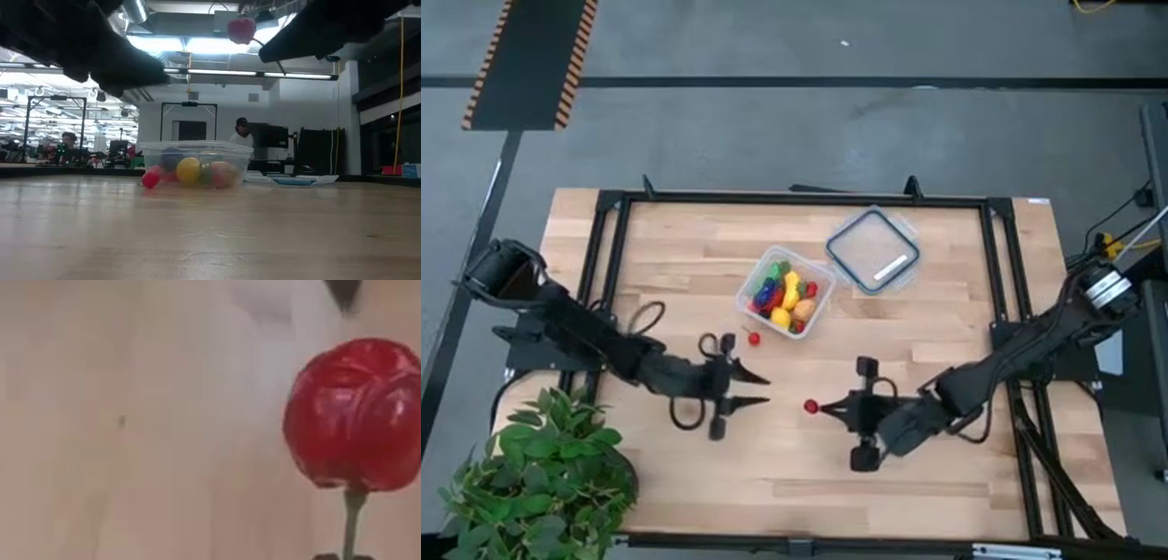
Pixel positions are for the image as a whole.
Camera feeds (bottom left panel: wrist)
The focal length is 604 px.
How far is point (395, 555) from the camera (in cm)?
27.9
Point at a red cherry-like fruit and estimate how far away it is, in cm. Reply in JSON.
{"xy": [360, 412], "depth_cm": 9.6}
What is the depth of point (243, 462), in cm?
29.7
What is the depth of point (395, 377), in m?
0.097
